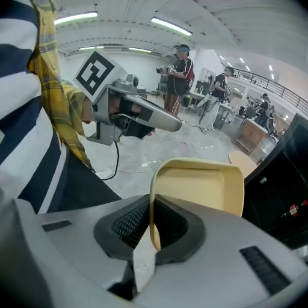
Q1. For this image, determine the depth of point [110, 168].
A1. 38.6 in

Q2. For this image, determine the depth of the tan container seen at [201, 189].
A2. 5.9 in

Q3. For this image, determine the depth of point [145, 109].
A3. 4.9 in

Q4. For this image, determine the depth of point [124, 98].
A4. 4.6 in

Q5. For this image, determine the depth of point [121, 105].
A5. 4.8 in

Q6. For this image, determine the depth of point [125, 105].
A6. 4.8 in

